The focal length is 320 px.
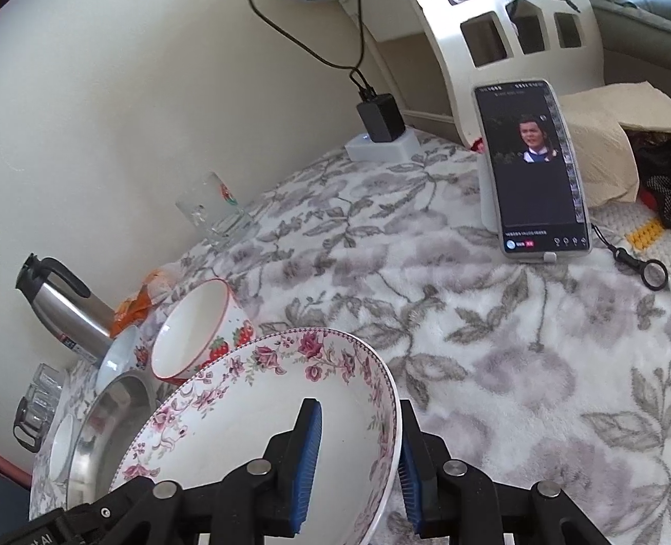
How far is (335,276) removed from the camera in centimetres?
30.4

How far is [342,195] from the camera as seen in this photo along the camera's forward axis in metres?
0.427

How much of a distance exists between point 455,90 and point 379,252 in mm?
236

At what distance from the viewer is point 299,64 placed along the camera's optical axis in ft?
1.696

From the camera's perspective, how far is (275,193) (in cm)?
55.9

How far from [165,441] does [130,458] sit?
0.096ft

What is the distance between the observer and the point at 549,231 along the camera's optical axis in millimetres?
197

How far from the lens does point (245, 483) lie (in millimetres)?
64

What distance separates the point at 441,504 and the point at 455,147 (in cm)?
42.6

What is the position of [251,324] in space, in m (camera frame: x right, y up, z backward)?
(-0.082, -0.049, -0.297)

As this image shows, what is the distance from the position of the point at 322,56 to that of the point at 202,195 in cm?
35.9

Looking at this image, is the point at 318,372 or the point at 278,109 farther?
the point at 278,109

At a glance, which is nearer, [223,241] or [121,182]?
[223,241]

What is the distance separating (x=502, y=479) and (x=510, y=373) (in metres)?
0.066

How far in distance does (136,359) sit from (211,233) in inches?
8.79

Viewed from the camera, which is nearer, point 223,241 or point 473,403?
point 473,403

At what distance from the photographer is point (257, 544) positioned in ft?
0.152

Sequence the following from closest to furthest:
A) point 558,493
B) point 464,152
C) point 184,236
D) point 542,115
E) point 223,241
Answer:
point 558,493
point 542,115
point 464,152
point 223,241
point 184,236

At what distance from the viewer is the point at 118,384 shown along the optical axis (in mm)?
292

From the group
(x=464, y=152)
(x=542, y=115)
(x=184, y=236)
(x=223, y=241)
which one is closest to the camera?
(x=542, y=115)

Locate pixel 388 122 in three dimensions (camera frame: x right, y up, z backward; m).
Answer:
(0.070, 0.210, -0.399)

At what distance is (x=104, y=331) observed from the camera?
0.505 meters

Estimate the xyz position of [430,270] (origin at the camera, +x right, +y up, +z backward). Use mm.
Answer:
(78, 3, -252)
